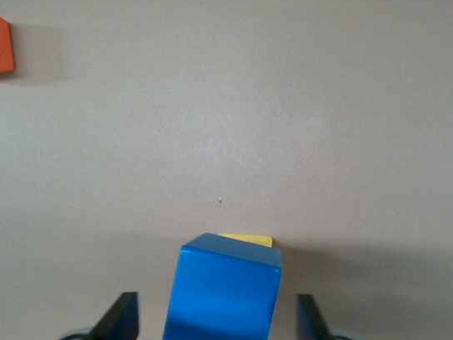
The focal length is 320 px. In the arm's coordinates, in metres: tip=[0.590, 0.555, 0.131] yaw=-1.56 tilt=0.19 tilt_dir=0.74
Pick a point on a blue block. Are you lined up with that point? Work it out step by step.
Blue block: pixel (223, 309)
Spot straight below the gripper: (222, 303)
Offset right in the picture ≈ 0.000 m
Offset up in the picture ≈ -0.003 m
Picture right, in the arm's axes = (cos(yaw), sin(yaw)) = (cos(-1.56), sin(-1.56)) = (0.011, -1.000)
Picture up, in the arm's axes = (-sin(yaw), cos(yaw)) = (1.000, 0.011)
Move = offset right × picture right + offset up × picture up = 0.000 × (0.011, -1.000) + (-0.003) × (1.000, 0.011) = (-0.003, 0.000) m
Goal = tip + move = (0.590, 0.555) + (-0.003, 0.000) = (0.587, 0.555) m
Length of the move = √((-0.003)² + 0.000²) = 0.003 m
Lined up (within 0.02 m)? 0.003 < 0.02, so yes
